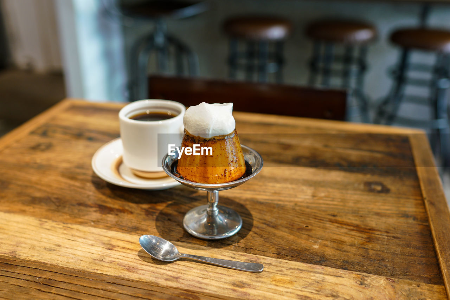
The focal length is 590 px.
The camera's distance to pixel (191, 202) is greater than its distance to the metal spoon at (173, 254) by ninety millimetres.
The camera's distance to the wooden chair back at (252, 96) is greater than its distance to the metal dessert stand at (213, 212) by three hundred fifty millimetres.
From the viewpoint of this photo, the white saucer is seven hundred twenty-five millimetres away.
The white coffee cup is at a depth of six hundred seventy-six millimetres.
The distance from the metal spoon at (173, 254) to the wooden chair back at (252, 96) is four hundred forty-nine millimetres.
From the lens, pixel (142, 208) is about six hundred seventy-two millimetres away.
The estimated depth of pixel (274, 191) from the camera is seven hundred nine millimetres.
